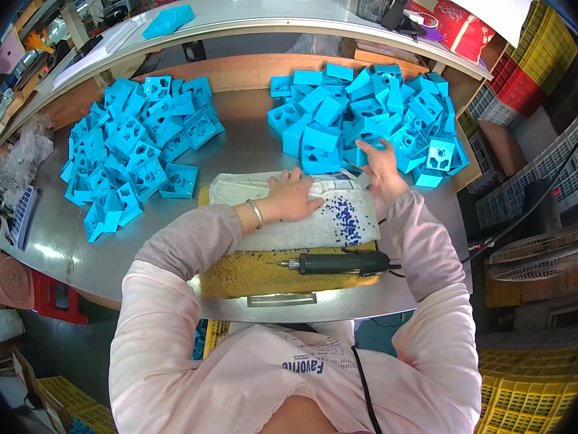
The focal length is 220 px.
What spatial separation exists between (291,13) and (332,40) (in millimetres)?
361

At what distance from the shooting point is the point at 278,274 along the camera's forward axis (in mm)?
444

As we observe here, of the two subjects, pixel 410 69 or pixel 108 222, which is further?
pixel 410 69

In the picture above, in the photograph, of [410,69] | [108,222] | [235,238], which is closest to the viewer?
[235,238]

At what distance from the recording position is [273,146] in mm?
638

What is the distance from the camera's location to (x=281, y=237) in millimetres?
449

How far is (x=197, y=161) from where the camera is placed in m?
0.56

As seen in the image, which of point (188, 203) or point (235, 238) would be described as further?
point (188, 203)

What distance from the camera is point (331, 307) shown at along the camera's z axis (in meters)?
0.44

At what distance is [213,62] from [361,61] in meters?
0.45

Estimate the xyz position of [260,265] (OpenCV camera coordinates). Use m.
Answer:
(-0.058, 0.099, 0.445)

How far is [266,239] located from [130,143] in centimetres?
44.6

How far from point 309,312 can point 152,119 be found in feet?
2.16

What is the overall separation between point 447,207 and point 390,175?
1.048 ft

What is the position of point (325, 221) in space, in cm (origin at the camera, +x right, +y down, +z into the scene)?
(7.4, 1.0, 45.5)

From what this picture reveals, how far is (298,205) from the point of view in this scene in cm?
41.9

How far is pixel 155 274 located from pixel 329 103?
549mm

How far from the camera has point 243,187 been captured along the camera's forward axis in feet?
1.55

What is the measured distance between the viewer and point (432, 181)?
0.52 m

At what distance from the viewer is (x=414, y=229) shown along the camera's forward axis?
312 mm

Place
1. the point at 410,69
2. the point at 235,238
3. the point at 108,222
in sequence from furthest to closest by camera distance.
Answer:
the point at 410,69
the point at 108,222
the point at 235,238

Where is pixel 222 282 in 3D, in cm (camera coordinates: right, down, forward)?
(-13.4, 13.4, 42.4)
